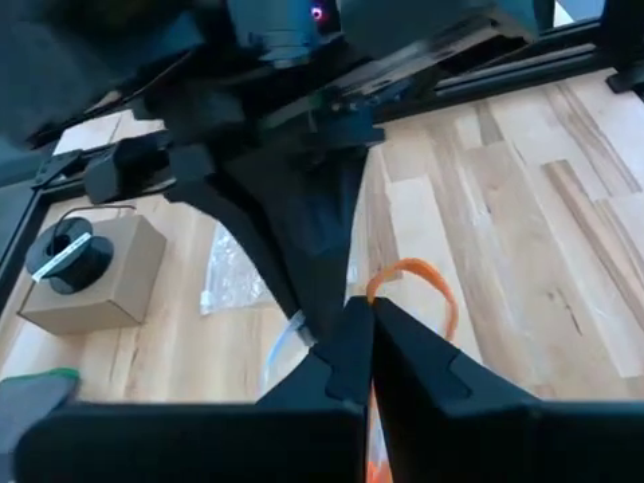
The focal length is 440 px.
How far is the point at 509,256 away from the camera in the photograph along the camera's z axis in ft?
1.214

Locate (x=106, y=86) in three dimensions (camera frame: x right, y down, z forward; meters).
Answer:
(-0.049, -0.036, 0.101)

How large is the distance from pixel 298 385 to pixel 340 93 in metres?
0.099

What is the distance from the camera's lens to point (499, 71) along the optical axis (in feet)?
1.616

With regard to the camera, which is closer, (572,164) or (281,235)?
(281,235)

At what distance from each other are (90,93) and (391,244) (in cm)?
33.5

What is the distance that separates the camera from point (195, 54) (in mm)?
127

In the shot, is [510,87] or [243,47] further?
[510,87]

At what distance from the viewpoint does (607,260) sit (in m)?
0.344

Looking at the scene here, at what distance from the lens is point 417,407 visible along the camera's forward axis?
6.6 cm

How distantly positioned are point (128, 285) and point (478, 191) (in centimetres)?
35.1

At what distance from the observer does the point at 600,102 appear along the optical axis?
448mm

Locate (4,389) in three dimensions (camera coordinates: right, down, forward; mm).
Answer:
(-287, 134, 396)

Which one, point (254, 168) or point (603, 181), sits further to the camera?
point (603, 181)

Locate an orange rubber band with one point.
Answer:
(417, 285)

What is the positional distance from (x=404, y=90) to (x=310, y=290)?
40.5 cm

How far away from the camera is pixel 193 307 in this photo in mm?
428

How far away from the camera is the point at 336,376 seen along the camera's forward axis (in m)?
0.065
